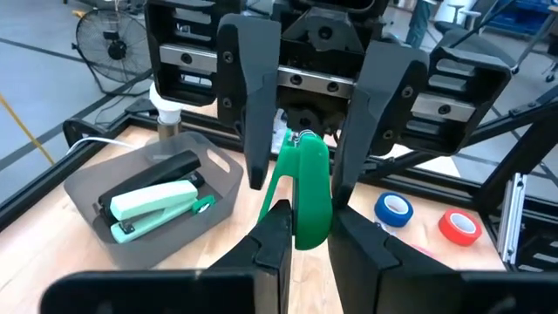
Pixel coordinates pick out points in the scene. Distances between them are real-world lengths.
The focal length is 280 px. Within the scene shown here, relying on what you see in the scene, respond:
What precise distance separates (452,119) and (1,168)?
81.03 inches

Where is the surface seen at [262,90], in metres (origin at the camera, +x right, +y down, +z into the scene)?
(-0.007, -0.028, 0.115)

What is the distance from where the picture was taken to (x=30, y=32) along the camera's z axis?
2.81 metres

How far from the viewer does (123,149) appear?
1.689 ft

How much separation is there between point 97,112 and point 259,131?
232.0 centimetres

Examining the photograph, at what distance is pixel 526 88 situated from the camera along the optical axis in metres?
3.69

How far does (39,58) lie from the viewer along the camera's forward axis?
2.47 meters

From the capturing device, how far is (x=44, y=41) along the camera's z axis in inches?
107.36

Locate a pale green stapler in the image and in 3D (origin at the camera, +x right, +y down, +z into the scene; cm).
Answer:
(153, 208), at (-17.0, 6.4, 37.5)

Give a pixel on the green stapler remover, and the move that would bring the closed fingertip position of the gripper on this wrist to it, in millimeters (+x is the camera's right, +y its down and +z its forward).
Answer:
[304,196], offset (-2, -7, -17)

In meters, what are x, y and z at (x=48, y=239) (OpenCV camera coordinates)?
(-0.301, 0.102, 0.361)

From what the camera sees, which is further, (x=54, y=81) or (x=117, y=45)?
(x=54, y=81)

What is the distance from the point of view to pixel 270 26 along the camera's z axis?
0.13 metres

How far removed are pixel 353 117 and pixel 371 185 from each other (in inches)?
18.46

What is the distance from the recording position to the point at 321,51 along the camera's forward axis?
148 mm

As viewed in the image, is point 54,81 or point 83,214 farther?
point 54,81

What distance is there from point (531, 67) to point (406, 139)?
5.83 meters

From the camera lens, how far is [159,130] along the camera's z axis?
18.90 inches

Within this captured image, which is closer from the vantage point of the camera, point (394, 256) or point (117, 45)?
point (394, 256)
